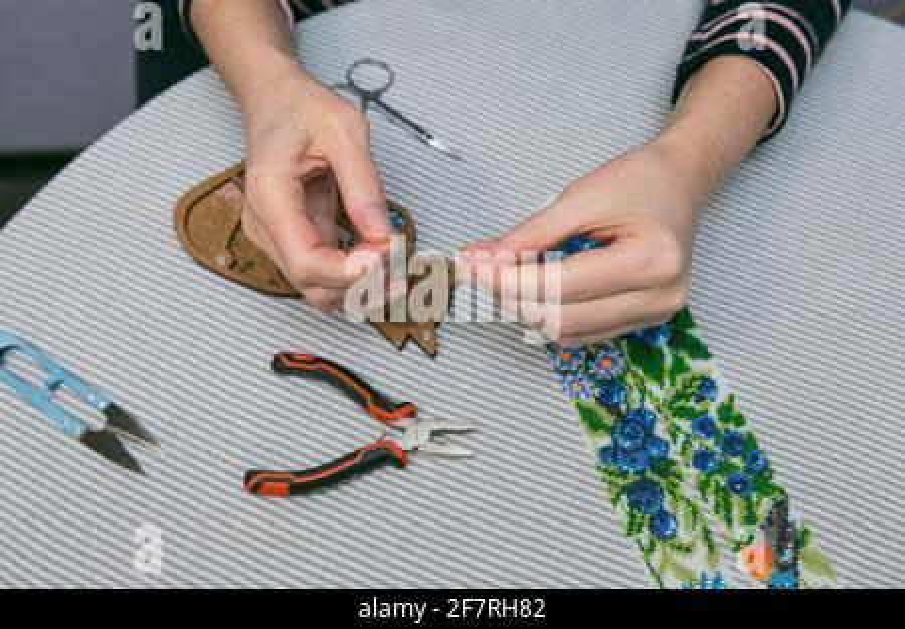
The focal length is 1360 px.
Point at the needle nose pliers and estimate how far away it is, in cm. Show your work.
Pixel: (365, 455)
Edges: (246, 475), (469, 425)
Span in the image = sqrt((469 - 246)^2 + (475 - 425)^2) = 229 px
Physical span: about 11.2 cm
Depth = focal length * physical span / span in the image = 1360 * 11.2 / 229 = 66.5 cm
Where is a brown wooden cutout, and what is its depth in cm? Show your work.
Pixel: (256, 268)
Edges: (175, 210), (445, 314)
Span in the image = sqrt((445 - 175)^2 + (314 - 210)^2) = 289 px
Physical span: about 15.2 cm
Depth = focal length * physical span / span in the image = 1360 * 15.2 / 289 = 71.5 cm
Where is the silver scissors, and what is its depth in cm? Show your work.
Pixel: (379, 101)
Edges: (348, 69), (459, 157)
Span in the image = sqrt((459 - 348)^2 + (157 - 69)^2) = 142 px
Physical span: about 7.8 cm
Depth = focal length * physical span / span in the image = 1360 * 7.8 / 142 = 74.7 cm
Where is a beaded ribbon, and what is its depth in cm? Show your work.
Pixel: (684, 463)
Edges: (564, 250), (773, 587)
Span in the image = sqrt((773 - 564)^2 + (587 - 250)^2) = 397 px
Physical span: about 19.9 cm
Depth = focal length * physical span / span in the image = 1360 * 19.9 / 397 = 68.2 cm
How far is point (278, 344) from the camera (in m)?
0.691
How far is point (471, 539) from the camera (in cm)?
66.2
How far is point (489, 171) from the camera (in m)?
0.742
